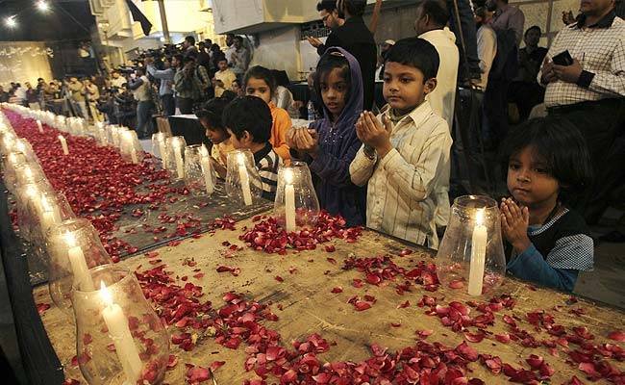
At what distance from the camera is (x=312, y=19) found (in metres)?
8.09

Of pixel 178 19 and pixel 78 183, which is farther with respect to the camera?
pixel 178 19

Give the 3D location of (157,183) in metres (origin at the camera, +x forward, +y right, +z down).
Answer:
(2.39, -0.93, -0.05)

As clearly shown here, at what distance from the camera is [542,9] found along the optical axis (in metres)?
5.12

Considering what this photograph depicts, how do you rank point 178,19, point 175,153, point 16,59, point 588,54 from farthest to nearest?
point 16,59
point 178,19
point 588,54
point 175,153

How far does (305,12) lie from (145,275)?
26.1ft

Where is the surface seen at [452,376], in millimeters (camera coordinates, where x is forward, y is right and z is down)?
(740, 258, 340)

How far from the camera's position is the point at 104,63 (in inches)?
881

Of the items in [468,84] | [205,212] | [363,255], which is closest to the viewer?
[363,255]

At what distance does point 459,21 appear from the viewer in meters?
3.25

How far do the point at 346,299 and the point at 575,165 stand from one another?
0.95m

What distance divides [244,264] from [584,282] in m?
2.47

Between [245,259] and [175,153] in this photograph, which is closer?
[245,259]

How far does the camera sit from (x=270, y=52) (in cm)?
916

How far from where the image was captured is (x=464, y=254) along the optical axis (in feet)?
3.35

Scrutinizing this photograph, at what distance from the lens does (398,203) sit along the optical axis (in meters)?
1.83

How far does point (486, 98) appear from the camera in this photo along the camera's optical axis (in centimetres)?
467

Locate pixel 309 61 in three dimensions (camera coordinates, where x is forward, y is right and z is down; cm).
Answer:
(835, -7, -274)

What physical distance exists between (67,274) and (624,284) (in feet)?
10.1

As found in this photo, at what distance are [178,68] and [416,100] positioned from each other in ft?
26.0

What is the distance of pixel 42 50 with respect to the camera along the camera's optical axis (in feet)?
72.2

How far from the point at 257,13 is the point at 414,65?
7.09 meters
